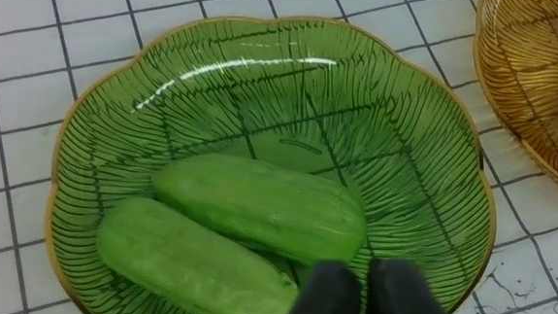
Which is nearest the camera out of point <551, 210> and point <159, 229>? point <159, 229>
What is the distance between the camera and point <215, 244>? 46.0 centimetres
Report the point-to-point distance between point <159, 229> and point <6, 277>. 9.8 centimetres
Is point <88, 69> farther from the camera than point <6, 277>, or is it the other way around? point <88, 69>
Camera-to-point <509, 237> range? 52.3 centimetres
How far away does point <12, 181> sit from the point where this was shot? 53.2 centimetres
